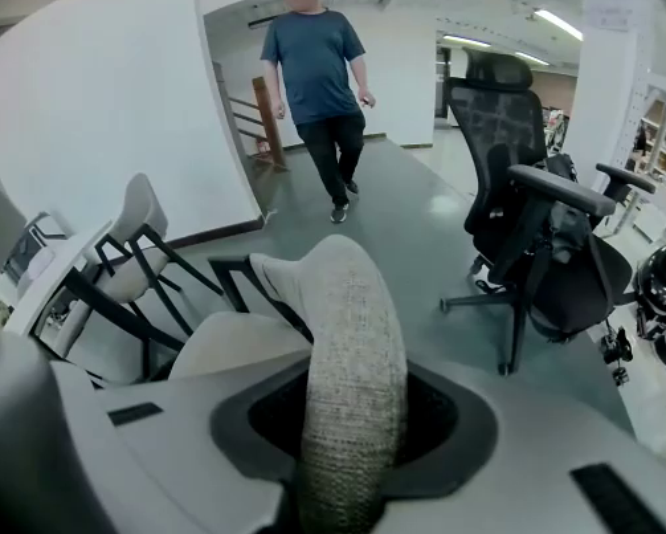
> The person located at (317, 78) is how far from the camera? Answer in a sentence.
Its depth is about 86.0 cm.
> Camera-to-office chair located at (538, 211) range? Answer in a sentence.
Its depth is about 27.3 cm.
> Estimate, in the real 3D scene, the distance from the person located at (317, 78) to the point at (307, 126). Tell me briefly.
29.5 cm or so.
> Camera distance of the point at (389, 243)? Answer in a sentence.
Its depth is about 125.9 cm.
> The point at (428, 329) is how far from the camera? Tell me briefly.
Depth: 80.8 cm.
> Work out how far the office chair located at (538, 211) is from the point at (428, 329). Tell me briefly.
About 66.4 cm apart.
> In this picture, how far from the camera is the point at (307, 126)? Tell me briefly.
Roughly 108.3 cm.
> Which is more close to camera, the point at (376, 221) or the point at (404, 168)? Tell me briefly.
The point at (376, 221).
